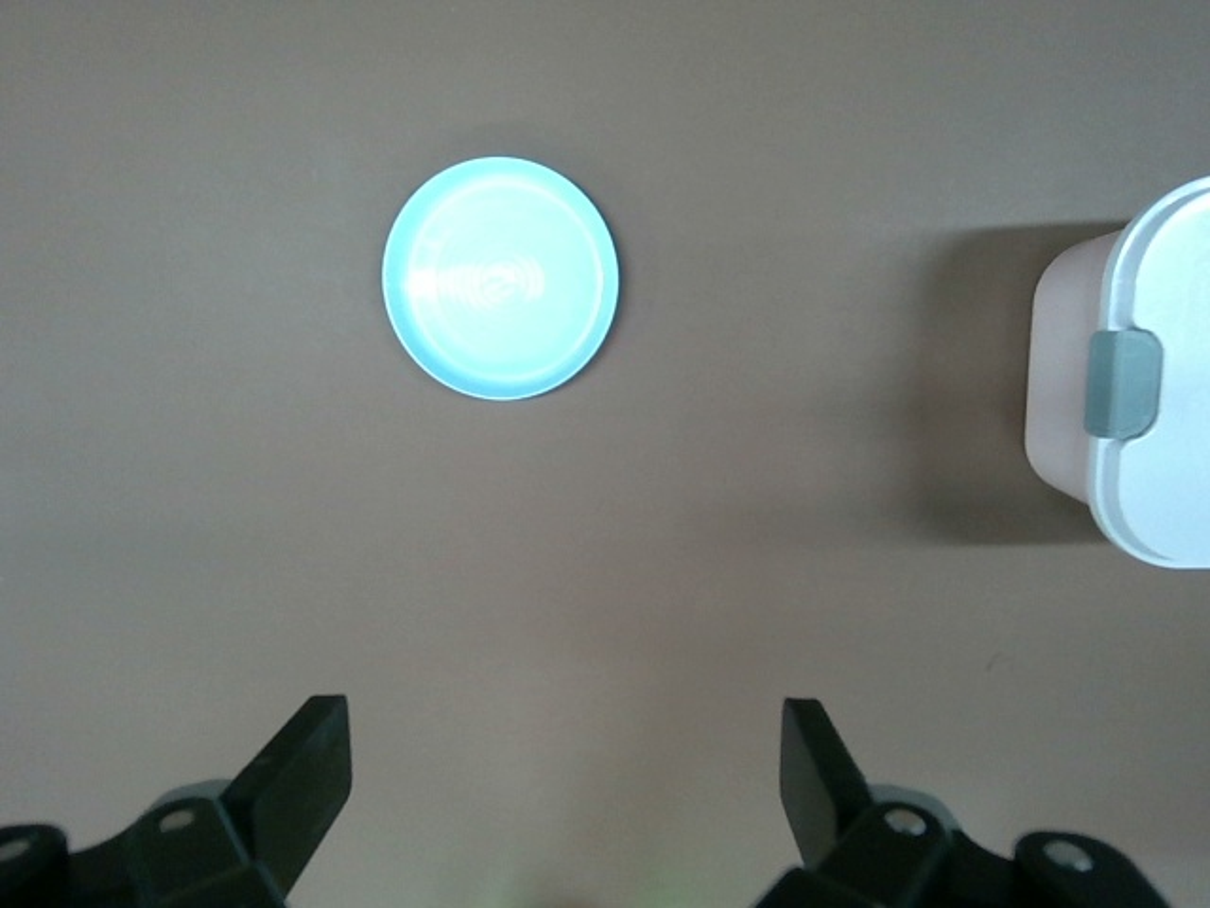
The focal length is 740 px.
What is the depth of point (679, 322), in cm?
59.4
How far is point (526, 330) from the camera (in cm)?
59.4
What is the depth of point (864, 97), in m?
0.557
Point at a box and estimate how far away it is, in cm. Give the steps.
Location: (1158, 407)
Edges: (1117, 233), (1117, 543)
Span in pixels = 543 - 233 = 310 px
True span ≈ 19.2 cm
Distance = focal length × true span / span in pixels = 740 × 19.2 / 310 = 45.8 cm
